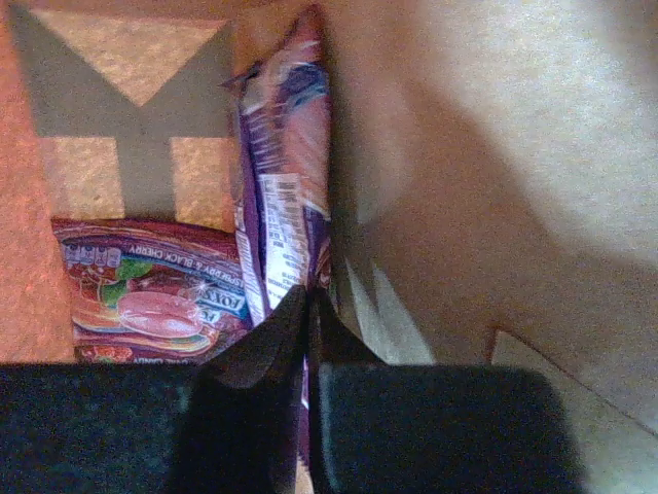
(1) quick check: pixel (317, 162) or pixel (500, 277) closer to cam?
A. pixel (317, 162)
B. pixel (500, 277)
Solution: B. pixel (500, 277)
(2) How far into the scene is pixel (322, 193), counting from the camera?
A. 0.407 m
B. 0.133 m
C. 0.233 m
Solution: B. 0.133 m
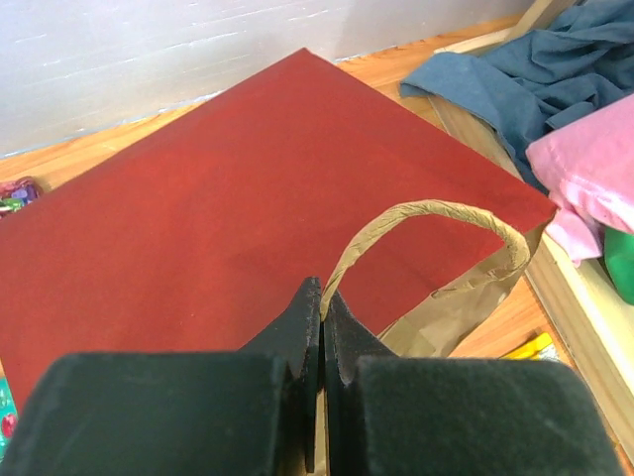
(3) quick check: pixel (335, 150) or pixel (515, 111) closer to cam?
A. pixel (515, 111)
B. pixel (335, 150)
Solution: B. pixel (335, 150)
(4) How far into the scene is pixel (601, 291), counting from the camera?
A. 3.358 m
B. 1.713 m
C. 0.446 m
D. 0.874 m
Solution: C. 0.446 m
